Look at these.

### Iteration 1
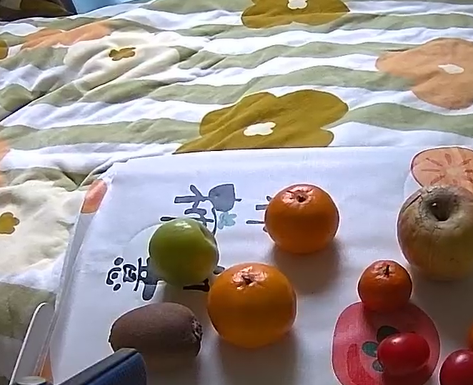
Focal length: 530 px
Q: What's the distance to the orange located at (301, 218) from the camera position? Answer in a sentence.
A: The photo places the orange located at (301, 218) at a depth of 16.0 inches.

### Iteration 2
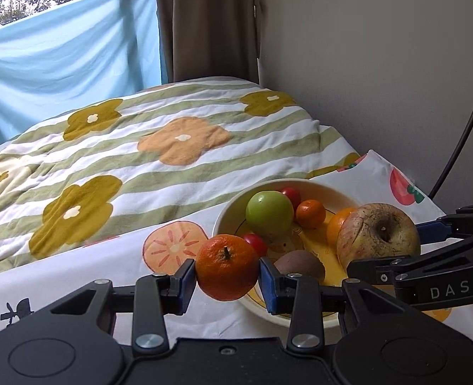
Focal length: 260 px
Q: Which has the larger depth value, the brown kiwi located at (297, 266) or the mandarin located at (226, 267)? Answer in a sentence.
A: From the camera's viewpoint, the farther of the brown kiwi located at (297, 266) and the mandarin located at (226, 267) is the brown kiwi.
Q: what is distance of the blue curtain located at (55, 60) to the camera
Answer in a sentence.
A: The camera's distance to the blue curtain located at (55, 60) comes out to 40.8 inches.
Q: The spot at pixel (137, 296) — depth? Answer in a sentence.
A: The spot at pixel (137, 296) appears at a camera distance of 3.3 inches.
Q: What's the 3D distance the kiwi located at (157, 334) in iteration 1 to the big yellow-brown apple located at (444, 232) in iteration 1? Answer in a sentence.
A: The actual distance between the kiwi located at (157, 334) in iteration 1 and the big yellow-brown apple located at (444, 232) in iteration 1 is close to 8.3 inches.

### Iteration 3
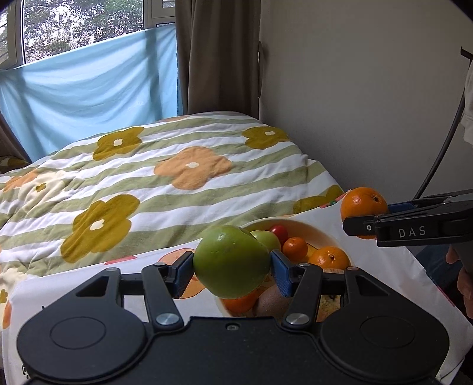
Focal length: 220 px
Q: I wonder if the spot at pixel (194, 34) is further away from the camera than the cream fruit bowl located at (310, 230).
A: yep
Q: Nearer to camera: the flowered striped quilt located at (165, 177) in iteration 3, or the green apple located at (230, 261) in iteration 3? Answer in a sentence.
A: Between the flowered striped quilt located at (165, 177) in iteration 3 and the green apple located at (230, 261) in iteration 3, the lens is nearest to the green apple.
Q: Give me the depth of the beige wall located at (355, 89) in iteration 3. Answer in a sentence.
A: Relative to the camera, the beige wall located at (355, 89) in iteration 3 sits at a depth of 27.8 inches.
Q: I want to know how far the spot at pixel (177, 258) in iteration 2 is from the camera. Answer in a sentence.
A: From the lens, the spot at pixel (177, 258) in iteration 2 is about 11.6 inches away.
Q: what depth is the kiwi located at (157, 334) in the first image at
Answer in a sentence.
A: From the lens, the kiwi located at (157, 334) in the first image is about 13.7 inches away.
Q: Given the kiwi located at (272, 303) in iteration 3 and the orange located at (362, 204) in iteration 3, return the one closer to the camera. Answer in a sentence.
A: Looking at the kiwi located at (272, 303) in iteration 3 and the orange located at (362, 204) in iteration 3, the camera sits closer to the orange.
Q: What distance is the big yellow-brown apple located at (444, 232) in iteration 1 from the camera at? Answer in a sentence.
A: Looking through the camera, the big yellow-brown apple located at (444, 232) in iteration 1 is about 13.7 inches away.
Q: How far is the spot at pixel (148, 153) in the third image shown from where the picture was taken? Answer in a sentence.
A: The depth of the spot at pixel (148, 153) in the third image shown is 35.1 inches.
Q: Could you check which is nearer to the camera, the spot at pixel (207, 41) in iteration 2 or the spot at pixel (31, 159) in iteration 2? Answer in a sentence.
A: Checking the spot at pixel (207, 41) in iteration 2 against the spot at pixel (31, 159) in iteration 2, the one with less depth is the spot at pixel (31, 159) in iteration 2.
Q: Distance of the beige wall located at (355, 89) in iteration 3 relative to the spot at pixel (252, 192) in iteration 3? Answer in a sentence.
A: The distance from the spot at pixel (252, 192) in iteration 3 to the beige wall located at (355, 89) in iteration 3 is 24.0 inches.
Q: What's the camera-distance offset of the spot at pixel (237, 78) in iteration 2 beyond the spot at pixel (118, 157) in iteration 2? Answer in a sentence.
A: The spot at pixel (237, 78) in iteration 2 is more remote from the camera than the spot at pixel (118, 157) in iteration 2 by 21.9 inches.
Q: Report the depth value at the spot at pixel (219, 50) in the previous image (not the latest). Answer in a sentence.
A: The distance between the lens and the spot at pixel (219, 50) in the previous image (not the latest) is 51.7 inches.
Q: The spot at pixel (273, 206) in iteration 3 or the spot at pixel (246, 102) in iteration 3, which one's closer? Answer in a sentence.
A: The spot at pixel (246, 102) in iteration 3 and the spot at pixel (273, 206) in iteration 3 differ in depth, and the closer of them is the spot at pixel (273, 206) in iteration 3.
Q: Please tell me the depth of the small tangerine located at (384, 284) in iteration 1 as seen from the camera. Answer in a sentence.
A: The estimated depth of the small tangerine located at (384, 284) in iteration 1 from the camera is 14.1 inches.
